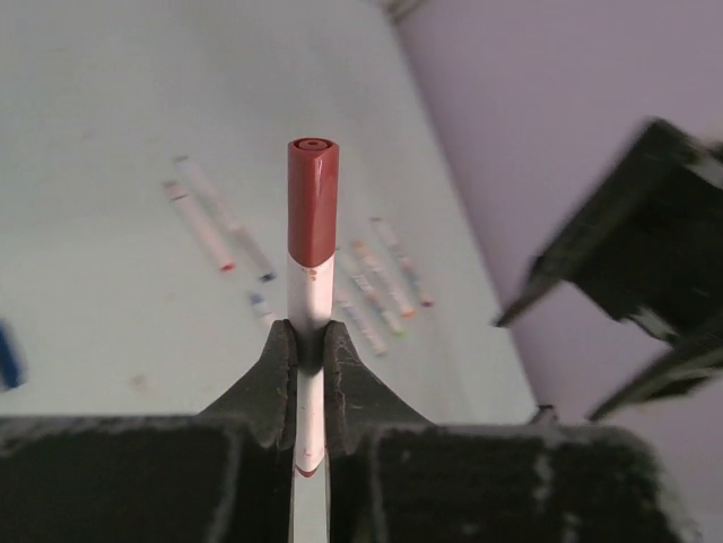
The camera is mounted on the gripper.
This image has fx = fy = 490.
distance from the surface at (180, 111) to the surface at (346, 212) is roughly 216 mm
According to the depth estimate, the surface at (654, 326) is 273 mm from the camera.
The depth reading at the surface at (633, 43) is 682 mm.
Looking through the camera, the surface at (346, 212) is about 564 mm away.
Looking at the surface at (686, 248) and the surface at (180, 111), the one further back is the surface at (180, 111).
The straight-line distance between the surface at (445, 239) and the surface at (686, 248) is 484 mm.
